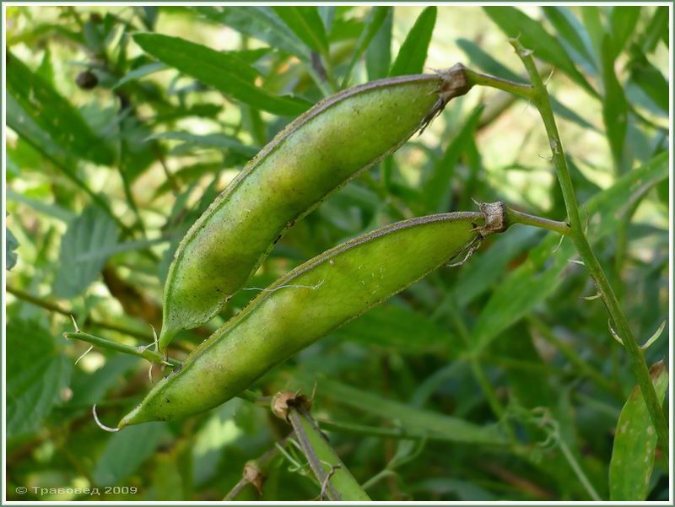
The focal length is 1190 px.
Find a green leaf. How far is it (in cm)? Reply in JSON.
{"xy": [407, 414], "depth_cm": 18.2}
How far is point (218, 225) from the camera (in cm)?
13.3
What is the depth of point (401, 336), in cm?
17.8
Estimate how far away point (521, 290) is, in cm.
17.2
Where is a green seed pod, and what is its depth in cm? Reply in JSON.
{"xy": [311, 308], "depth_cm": 13.3}
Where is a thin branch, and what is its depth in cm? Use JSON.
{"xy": [588, 252], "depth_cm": 13.1}
